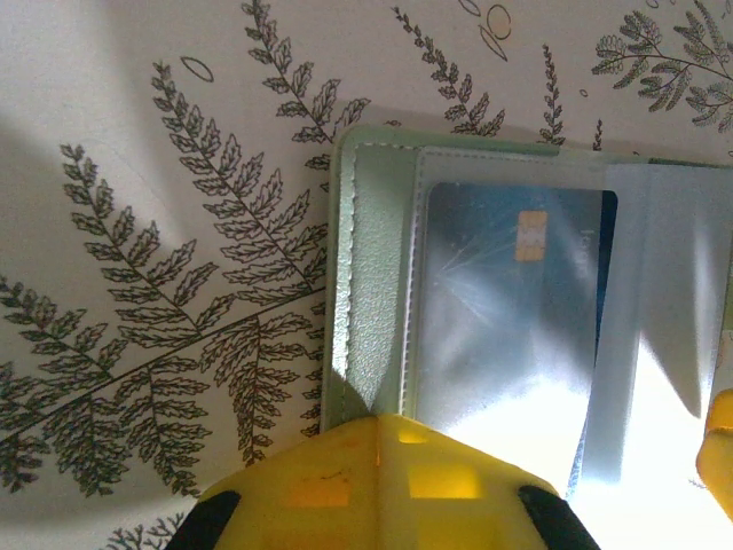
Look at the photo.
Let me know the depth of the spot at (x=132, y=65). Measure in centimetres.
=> Close to 6.6 cm.
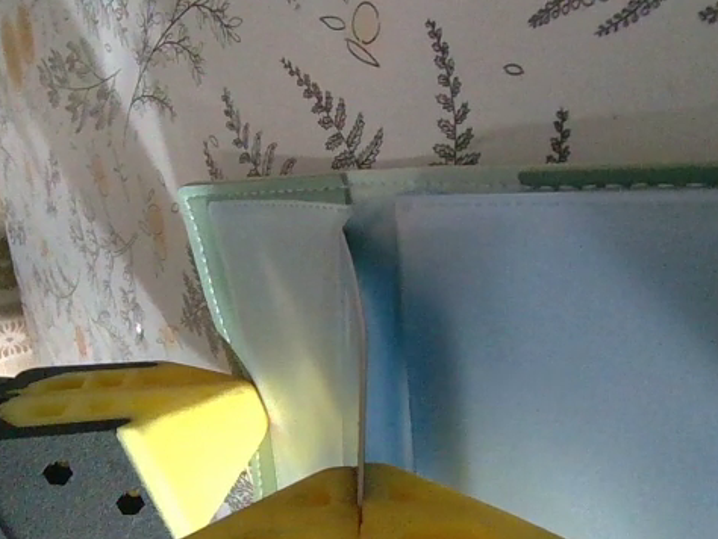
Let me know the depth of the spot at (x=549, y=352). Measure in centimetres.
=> Close to 8.3 cm.
